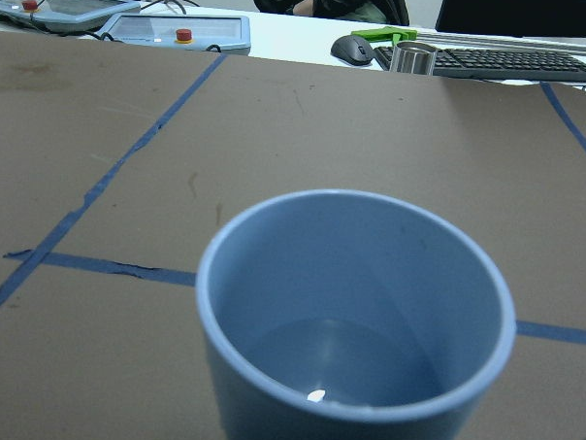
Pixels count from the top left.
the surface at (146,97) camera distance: 46.2 centimetres
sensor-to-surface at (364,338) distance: 17.2 centimetres
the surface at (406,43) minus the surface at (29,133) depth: 22.4 centimetres
